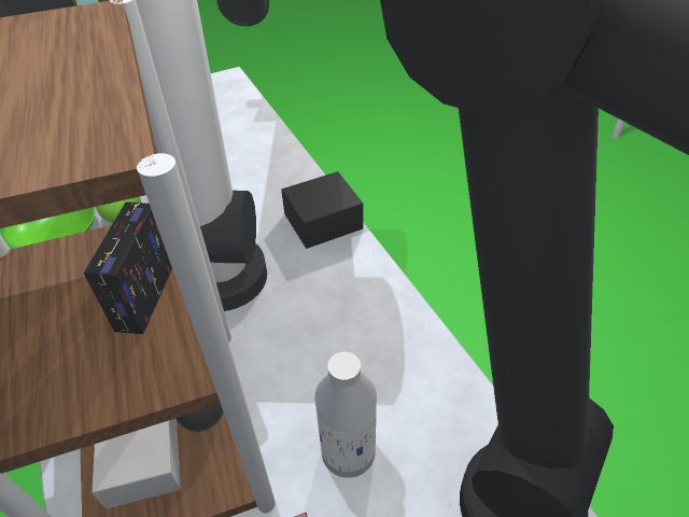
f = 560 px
Prompt: Can you tell me which is farther away, the bottle at pixel 347,417 or the box at pixel 323,209?
Response: box

Prompt: What is the distance between the camera and the surface at 335,225 in inches? Digits only.
Response: 33.8

Prompt: Is the surface at 446,480 further away from the camera than the surface at 144,151?
Response: Yes

